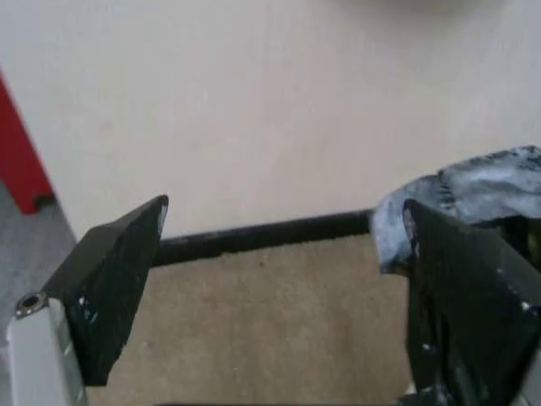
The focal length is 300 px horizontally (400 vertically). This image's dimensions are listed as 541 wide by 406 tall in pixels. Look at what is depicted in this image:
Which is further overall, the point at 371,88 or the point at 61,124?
the point at 371,88

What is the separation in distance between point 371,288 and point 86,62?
0.563 m

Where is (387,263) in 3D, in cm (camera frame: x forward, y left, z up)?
(31.4, -12.0, -4.7)

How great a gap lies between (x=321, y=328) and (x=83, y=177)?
44.9 centimetres

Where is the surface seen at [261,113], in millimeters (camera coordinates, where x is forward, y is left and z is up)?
(474, 15, 106)

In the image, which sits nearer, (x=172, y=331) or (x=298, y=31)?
(x=298, y=31)

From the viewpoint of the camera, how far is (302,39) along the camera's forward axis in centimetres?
42.3

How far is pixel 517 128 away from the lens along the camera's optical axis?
1.980 feet

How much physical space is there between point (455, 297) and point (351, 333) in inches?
19.43

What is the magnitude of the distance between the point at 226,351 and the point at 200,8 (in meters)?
0.405

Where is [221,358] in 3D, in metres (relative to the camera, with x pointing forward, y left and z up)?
(0.512, 0.085, -0.201)

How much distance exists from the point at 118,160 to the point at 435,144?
56.9 cm

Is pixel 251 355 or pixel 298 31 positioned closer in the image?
pixel 298 31

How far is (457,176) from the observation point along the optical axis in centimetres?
29.2

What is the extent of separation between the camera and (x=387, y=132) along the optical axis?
0.547 m

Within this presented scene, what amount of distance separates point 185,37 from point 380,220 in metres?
0.294

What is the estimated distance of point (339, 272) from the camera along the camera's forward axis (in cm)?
62.6

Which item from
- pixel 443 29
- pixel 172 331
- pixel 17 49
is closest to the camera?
pixel 17 49

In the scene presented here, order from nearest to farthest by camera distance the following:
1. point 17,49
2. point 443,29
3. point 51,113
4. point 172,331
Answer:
point 17,49 → point 51,113 → point 443,29 → point 172,331

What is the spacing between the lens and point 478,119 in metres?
0.572

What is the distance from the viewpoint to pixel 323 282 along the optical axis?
61.1 centimetres

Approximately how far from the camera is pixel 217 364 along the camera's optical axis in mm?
506

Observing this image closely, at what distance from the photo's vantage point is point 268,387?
1.614 feet
